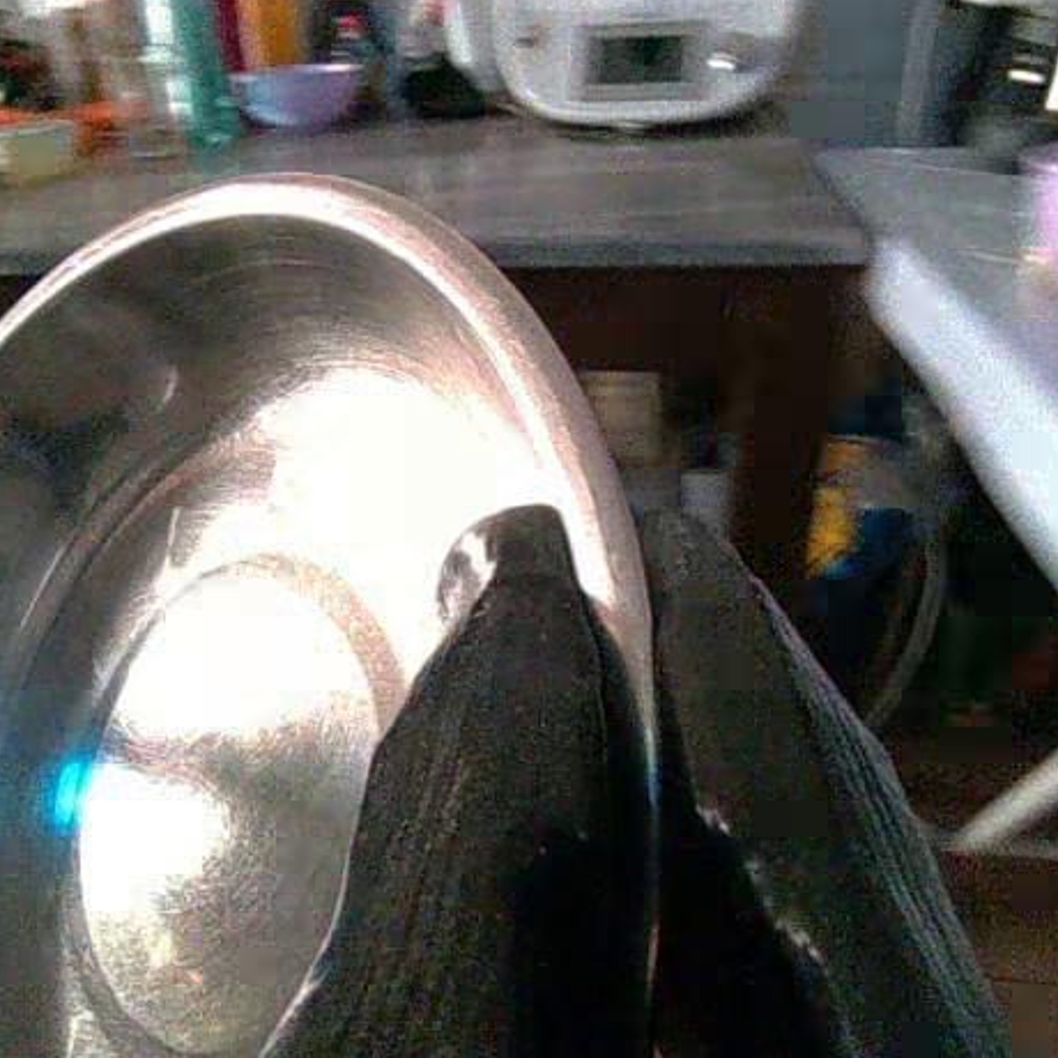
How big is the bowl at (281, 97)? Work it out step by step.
Real span ≈ 12.8 cm
Edges: (241, 101), (358, 92)
Span in pixels = sqrt((358 - 241)^2 + (101 - 92)^2) = 117 px
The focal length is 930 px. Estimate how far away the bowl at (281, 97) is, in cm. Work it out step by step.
Depth = focal length * real span / span in pixels = 930 * 12.8 / 117 = 101.7 cm
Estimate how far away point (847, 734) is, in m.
0.065
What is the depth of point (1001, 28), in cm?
86.1
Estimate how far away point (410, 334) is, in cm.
12.5
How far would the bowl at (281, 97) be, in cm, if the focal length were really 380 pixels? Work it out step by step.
Depth = focal length * real span / span in pixels = 380 * 12.8 / 117 = 41.6 cm
